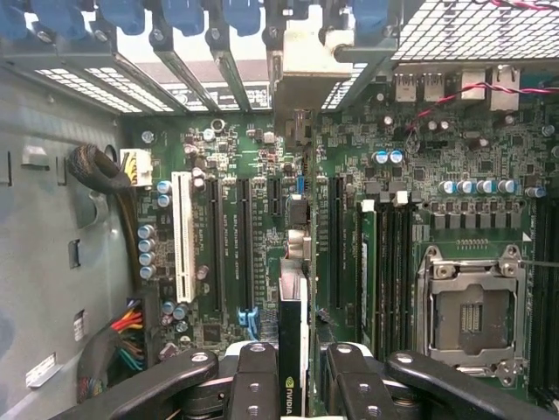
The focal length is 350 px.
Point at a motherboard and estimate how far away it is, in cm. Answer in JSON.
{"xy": [428, 207], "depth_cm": 23.4}
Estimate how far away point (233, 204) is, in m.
0.235
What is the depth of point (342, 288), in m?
0.235
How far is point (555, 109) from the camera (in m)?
0.229
